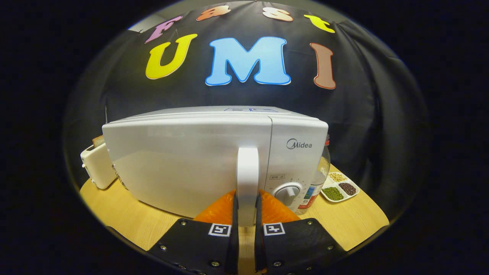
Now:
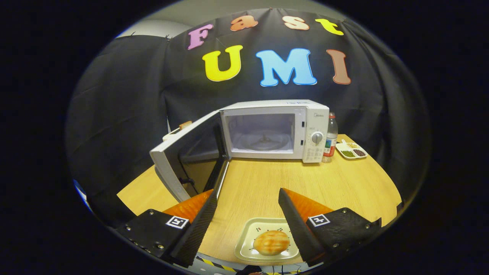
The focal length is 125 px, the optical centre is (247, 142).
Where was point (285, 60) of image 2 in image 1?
[247, 49]
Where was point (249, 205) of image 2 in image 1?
out of view
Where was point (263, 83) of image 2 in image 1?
[209, 81]
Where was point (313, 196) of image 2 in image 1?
out of view
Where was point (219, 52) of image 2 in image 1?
[169, 43]
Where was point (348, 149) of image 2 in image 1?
[332, 185]
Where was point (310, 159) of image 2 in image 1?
hidden
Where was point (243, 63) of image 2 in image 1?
[191, 54]
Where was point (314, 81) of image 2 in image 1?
[287, 81]
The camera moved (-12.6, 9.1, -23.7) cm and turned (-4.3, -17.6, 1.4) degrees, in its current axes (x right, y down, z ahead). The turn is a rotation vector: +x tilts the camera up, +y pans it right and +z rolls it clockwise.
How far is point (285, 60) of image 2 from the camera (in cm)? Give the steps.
Match in image 1: (247, 49)
Lens distortion: too large to triangulate
Depth ≈ 57.8 cm
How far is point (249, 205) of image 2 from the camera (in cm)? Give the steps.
Match in image 1: out of view, so can't triangulate
Depth ≈ 29.2 cm
